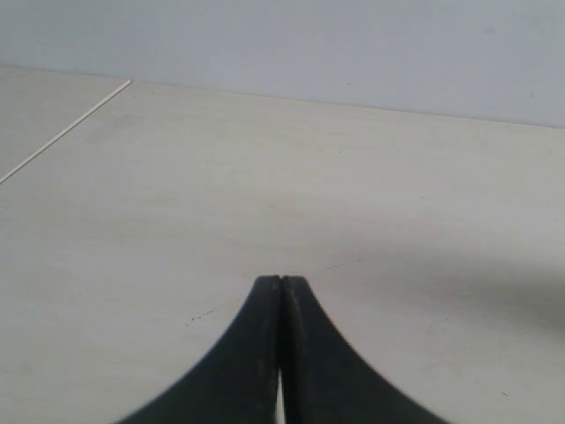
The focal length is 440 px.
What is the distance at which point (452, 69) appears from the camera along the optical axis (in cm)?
60.5

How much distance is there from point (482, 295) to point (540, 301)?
0.046m

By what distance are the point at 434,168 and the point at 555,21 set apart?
0.834 ft

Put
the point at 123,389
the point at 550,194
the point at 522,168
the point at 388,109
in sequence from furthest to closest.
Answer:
the point at 388,109 → the point at 522,168 → the point at 550,194 → the point at 123,389

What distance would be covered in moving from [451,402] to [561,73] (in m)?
0.503

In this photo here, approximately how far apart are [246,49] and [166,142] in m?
0.202

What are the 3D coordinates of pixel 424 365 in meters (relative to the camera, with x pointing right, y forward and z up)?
(0.097, 0.307, -0.105)

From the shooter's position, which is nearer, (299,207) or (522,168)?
(299,207)

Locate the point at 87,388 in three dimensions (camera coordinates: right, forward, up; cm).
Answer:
(-12.3, 28.2, -11.1)

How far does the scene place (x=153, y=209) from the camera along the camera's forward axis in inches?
16.90

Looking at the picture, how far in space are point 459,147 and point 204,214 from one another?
344 mm

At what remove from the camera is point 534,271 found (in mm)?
387

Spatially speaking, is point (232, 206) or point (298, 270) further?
point (232, 206)

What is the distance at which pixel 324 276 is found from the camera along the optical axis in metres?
0.368

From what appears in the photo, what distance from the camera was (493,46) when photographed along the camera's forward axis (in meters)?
0.579

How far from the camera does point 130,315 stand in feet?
1.075

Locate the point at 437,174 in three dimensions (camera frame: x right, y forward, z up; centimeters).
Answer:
(18.1, 51.0, 4.4)

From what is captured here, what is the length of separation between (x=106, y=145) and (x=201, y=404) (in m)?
0.516

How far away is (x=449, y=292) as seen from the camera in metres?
0.362

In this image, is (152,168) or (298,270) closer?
(298,270)

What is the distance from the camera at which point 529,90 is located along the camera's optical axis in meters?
0.604

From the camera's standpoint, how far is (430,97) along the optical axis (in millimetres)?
632

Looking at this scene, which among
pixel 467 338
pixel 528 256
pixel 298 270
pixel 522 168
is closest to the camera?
pixel 467 338
